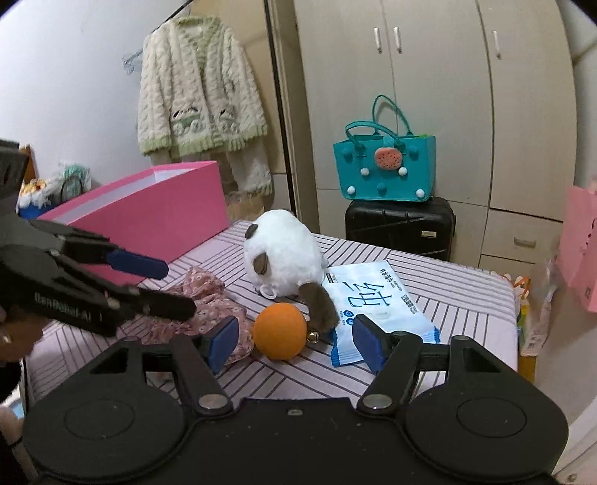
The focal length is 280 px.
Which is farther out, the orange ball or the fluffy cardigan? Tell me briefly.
Farther: the fluffy cardigan
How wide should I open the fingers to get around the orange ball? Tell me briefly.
Around 3.8 cm, I'd say.
